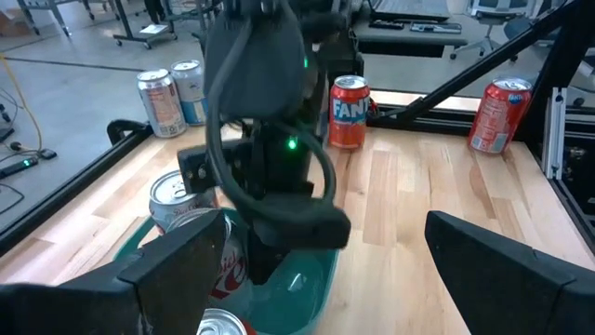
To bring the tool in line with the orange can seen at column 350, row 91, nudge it right.
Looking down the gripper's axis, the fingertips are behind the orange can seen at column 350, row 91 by 397 millimeters.
